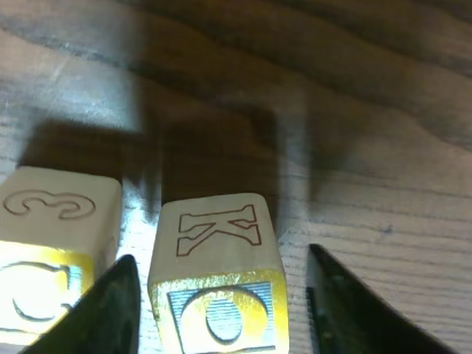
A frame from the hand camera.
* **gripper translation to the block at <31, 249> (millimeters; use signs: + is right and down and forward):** [-36, -21, -13]
